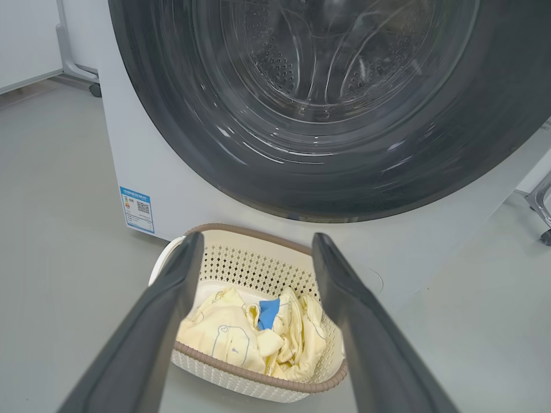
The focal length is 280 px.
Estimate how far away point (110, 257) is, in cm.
58.7
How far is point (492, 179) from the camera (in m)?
0.34
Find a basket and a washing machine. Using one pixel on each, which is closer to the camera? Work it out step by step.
Basket: pixel (256, 263), depth ≈ 54.2 cm
Washing machine: pixel (336, 118), depth ≈ 38.6 cm
Depths: 38.6 < 54.2
Closer: washing machine
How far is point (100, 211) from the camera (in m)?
0.68
